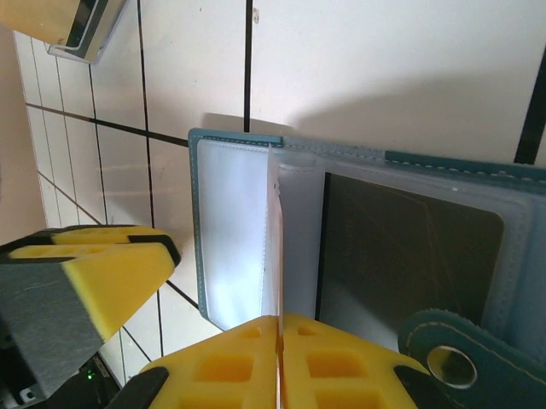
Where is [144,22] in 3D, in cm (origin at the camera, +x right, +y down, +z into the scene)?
(-7.4, -10.7, 19.2)

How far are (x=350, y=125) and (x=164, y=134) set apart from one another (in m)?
0.129

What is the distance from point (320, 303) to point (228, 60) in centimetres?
10.8

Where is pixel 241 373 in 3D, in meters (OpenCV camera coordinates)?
(-0.007, 0.035, 0.071)

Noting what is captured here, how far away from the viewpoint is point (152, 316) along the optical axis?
0.270 metres

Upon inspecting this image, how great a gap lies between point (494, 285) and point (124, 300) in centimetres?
12.8

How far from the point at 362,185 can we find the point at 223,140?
0.073 metres

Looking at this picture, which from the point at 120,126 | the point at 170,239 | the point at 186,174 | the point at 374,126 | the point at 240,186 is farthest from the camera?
the point at 120,126

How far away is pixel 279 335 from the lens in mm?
77

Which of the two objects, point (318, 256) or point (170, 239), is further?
point (170, 239)

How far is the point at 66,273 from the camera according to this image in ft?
0.411

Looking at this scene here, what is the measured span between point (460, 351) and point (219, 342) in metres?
0.053

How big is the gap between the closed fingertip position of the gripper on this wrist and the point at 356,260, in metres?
0.035

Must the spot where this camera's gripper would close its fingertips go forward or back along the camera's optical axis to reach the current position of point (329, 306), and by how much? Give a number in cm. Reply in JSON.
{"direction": "forward", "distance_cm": 3.0}

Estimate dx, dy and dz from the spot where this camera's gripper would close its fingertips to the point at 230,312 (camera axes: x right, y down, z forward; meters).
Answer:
(-0.024, 0.020, 0.083)

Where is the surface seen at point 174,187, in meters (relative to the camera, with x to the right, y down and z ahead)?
(-0.059, -0.013, 0.202)

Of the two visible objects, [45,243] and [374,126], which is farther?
[45,243]

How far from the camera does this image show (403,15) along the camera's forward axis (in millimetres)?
90

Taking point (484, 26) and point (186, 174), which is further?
point (186, 174)

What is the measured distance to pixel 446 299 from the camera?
0.089 m

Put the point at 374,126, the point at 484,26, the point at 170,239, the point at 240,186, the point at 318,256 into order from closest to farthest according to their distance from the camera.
the point at 484,26 → the point at 374,126 → the point at 318,256 → the point at 240,186 → the point at 170,239

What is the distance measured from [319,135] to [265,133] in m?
0.028

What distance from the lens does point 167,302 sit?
0.243 m

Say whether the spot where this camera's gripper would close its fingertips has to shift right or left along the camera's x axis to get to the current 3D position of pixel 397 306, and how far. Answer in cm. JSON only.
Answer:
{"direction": "right", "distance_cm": 3.5}

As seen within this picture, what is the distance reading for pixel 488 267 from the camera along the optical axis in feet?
0.261

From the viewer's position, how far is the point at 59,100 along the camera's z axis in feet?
1.160

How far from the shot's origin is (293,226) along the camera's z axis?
120 millimetres
